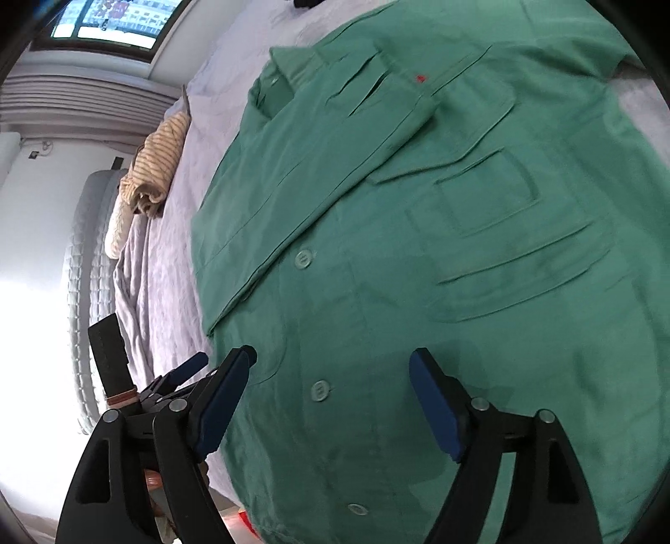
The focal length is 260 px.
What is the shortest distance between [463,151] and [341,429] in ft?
0.560

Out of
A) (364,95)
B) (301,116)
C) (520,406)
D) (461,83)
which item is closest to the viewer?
(520,406)

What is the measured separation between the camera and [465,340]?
0.100 meters

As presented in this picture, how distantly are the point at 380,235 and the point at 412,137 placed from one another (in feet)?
0.204

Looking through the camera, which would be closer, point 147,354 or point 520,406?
point 520,406

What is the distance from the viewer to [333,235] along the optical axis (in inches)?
6.42

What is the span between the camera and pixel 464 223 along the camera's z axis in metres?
0.107

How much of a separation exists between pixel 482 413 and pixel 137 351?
0.897m

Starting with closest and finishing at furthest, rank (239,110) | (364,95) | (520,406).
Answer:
(520,406)
(364,95)
(239,110)

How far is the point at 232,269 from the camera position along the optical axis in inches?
9.82

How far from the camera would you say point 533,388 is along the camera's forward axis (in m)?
0.074

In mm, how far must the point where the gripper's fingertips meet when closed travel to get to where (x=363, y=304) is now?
35

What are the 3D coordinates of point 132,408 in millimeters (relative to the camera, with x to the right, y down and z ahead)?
(-140, 88, 129)

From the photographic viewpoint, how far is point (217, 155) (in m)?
0.338

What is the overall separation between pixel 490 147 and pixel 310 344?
0.520 feet

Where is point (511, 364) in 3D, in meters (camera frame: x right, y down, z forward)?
(0.077, 0.033, 0.083)

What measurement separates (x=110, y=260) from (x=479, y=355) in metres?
1.409

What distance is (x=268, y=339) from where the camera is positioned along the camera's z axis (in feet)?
0.657

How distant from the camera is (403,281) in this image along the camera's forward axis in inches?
4.98

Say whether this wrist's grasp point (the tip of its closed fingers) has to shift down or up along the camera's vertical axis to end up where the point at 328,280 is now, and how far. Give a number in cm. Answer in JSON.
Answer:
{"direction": "up", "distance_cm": 4.0}

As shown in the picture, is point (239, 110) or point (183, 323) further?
point (183, 323)

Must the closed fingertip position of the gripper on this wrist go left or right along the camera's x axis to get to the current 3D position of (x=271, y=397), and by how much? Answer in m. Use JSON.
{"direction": "left", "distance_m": 0.046}

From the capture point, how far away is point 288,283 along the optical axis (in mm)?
189

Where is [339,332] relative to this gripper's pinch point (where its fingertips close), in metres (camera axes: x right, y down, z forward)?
(0.006, -0.009, 0.021)

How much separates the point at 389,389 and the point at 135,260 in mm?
945

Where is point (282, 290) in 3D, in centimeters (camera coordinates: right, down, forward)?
(-3.4, 0.3, 19.3)

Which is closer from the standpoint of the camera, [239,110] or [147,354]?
[239,110]
